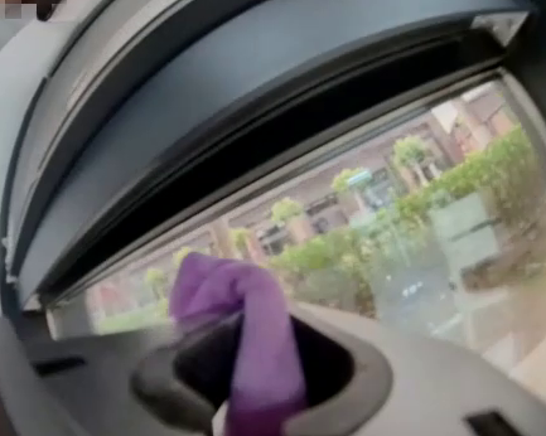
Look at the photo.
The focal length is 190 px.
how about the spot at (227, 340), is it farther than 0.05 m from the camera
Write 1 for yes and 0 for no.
1
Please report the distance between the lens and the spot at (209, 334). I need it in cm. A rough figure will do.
About 7 cm
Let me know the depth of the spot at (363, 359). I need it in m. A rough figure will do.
About 0.05 m
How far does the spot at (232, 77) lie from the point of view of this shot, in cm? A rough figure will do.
About 8 cm
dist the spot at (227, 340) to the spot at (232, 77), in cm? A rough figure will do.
About 13 cm
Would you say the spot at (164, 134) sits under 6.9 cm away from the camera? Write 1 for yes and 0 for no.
0
